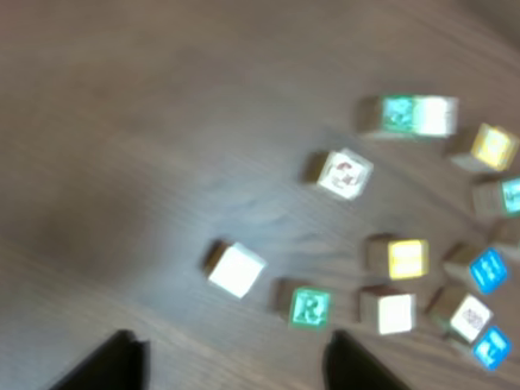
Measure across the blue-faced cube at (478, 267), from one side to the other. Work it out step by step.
Physical size ≈ 3.8 cm
Edge pixels: (464, 282), (496, 250)
Apparent size = √((496 − 464)² + (282 − 250)²) = 45 px
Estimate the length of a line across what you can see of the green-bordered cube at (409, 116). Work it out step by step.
Physical size ≈ 3.2 cm
Edge pixels: (409, 95), (409, 136)
Apparent size = 136 − 95 = 41 px
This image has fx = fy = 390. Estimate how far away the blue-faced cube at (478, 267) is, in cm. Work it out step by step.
Distance from the camera = focal length × physical size / apparent size = 390 × 3.8 / 45 = 32.9 cm
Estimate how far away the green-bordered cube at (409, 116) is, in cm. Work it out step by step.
Distance from the camera = focal length × physical size / apparent size = 390 × 3.2 / 41 = 30.4 cm
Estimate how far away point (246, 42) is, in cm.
31.4
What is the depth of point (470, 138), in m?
0.338
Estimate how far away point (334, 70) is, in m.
0.330
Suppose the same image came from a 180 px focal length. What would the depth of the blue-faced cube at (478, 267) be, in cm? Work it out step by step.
Distance from the camera = focal length × physical size / apparent size = 180 × 3.8 / 45 = 15.2 cm
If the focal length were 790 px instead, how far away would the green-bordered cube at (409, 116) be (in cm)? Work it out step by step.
Distance from the camera = focal length × physical size / apparent size = 790 × 3.2 / 41 = 61.7 cm
